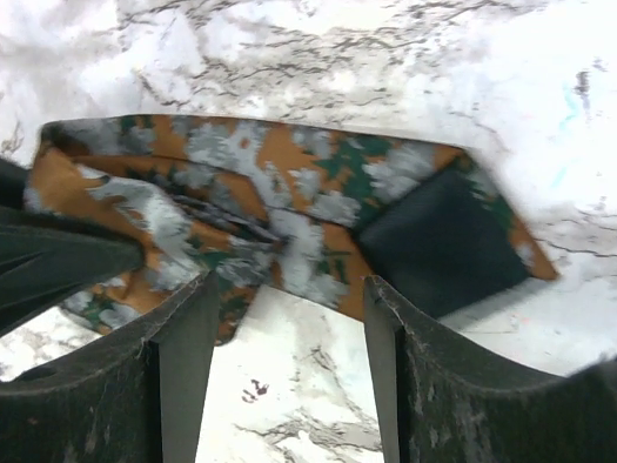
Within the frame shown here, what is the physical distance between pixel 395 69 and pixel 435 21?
0.066 feet

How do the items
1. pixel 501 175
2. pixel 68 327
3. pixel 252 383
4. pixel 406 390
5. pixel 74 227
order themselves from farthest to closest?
pixel 68 327 > pixel 252 383 > pixel 74 227 > pixel 501 175 > pixel 406 390

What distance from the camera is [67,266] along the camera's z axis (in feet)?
0.61

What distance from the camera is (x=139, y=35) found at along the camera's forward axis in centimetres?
21.1

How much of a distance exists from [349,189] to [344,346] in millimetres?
74

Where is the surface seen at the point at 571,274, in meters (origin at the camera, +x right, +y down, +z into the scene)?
(0.089, 0.015, 0.155)

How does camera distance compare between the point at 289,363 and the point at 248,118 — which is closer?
the point at 248,118

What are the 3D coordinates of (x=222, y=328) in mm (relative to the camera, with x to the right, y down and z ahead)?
(-37, 42, 200)

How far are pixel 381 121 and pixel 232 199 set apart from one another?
0.07 m

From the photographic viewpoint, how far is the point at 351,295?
0.19 meters

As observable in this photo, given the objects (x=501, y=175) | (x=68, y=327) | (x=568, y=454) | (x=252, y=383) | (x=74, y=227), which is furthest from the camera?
(x=68, y=327)

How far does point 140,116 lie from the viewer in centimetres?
21.2

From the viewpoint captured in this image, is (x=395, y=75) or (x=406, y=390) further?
(x=395, y=75)

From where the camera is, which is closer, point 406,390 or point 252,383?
point 406,390

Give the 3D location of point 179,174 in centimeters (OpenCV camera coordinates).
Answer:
(-5.7, -2.5, 20.3)

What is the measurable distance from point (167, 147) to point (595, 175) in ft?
0.56

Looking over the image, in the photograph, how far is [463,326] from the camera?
179 mm

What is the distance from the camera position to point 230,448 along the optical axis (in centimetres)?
26.6

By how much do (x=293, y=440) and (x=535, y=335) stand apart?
0.448 feet

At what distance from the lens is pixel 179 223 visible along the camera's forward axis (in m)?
0.18

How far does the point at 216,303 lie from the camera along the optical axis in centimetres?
14.4

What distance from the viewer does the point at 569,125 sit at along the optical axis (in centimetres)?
14.3
